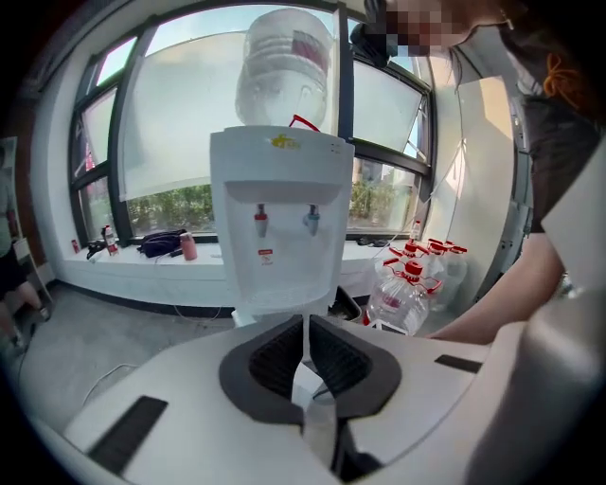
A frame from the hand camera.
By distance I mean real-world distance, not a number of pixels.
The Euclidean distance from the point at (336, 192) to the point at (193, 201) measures 38.6 inches.
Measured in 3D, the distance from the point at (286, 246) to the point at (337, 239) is 5.1 inches.
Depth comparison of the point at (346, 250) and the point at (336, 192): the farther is the point at (346, 250).
